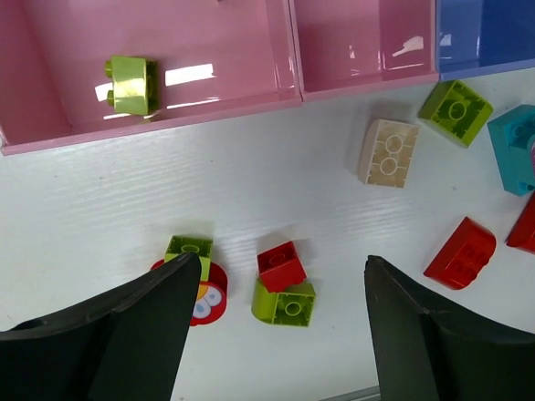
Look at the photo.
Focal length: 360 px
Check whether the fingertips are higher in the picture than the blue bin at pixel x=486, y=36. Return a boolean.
False
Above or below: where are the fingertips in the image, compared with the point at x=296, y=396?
Above
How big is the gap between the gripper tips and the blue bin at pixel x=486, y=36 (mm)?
226 mm
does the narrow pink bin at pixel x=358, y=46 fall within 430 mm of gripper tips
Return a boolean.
True
